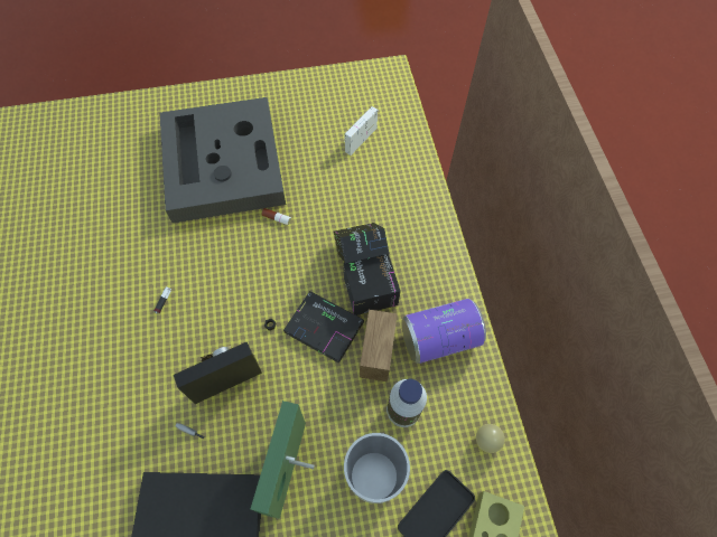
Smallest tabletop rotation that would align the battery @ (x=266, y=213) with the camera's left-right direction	22 deg
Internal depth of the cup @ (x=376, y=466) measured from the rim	3.9 in
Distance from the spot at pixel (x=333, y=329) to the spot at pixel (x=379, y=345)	3.7 in
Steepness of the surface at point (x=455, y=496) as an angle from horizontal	0 deg
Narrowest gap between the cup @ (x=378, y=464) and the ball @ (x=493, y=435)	4.5 in
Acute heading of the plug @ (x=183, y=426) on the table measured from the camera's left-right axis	23 deg
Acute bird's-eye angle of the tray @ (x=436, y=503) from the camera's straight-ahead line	43 deg
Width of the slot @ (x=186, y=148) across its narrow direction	1.4 in
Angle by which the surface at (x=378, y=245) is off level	38 deg
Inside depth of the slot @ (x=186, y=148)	1.2 in
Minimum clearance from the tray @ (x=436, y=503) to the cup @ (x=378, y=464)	1.2 in
